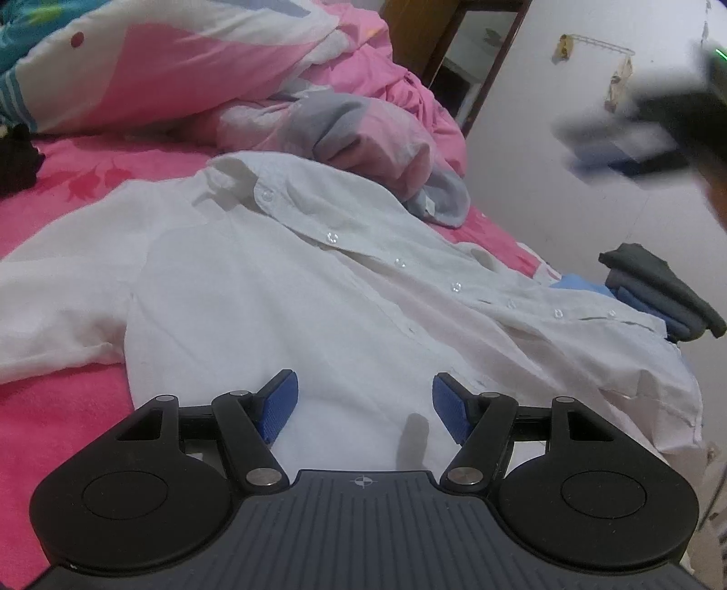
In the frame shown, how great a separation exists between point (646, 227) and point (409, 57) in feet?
6.214

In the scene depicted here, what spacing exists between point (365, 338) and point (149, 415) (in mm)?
126

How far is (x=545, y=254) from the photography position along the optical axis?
145.8cm

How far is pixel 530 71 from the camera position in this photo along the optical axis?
1.445m

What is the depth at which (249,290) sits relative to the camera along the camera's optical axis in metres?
0.179

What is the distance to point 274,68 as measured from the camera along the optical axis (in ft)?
1.293

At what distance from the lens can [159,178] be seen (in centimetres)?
29.8

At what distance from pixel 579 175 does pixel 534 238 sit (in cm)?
39.5

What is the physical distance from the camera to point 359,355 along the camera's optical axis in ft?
0.565

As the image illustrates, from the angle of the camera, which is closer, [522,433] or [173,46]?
[522,433]

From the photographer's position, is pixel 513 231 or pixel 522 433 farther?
pixel 513 231

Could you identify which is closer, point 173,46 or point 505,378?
point 505,378

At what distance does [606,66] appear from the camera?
3.505 ft

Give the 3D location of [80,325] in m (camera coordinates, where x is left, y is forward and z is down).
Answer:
(0.111, 0.098, 0.011)

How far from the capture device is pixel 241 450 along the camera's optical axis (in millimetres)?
68

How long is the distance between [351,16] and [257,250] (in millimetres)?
669

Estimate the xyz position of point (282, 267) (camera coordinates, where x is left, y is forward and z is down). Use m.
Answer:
(0.054, 0.219, -0.019)

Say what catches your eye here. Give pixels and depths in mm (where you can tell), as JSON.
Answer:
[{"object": "pink bed sheet", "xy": [59, 408]}, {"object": "white button-up shirt", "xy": [282, 290], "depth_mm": 195}, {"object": "white wall", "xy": [567, 218], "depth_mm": 1357}]
